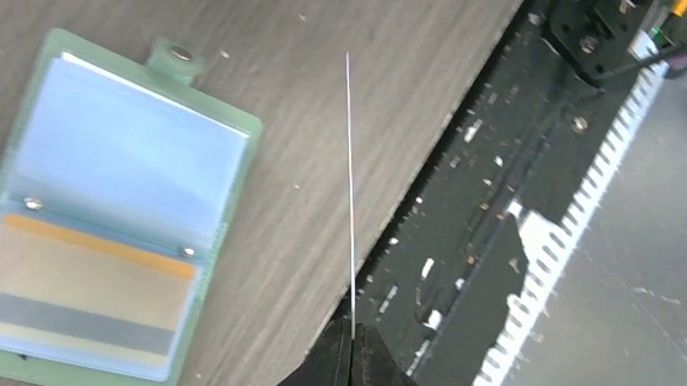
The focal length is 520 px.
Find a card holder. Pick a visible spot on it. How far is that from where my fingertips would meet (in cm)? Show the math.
Where the fingertips would meet: at (347, 328), depth ≈ 14.9 cm
Card holder: at (80, 294), depth ≈ 24.4 cm
Ahead = object depth - fingertip depth = 24.4 - 14.9 = 9.5 cm
Right of the fingertips ≈ -12.8 cm
Down from the fingertips ≈ -0.4 cm
Distance = √(ahead² + right² + down²) = √(9.5² + (-12.8)² + (-0.4)²) = 15.9 cm
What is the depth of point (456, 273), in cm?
33.9
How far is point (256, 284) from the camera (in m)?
0.286
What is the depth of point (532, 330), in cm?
36.8
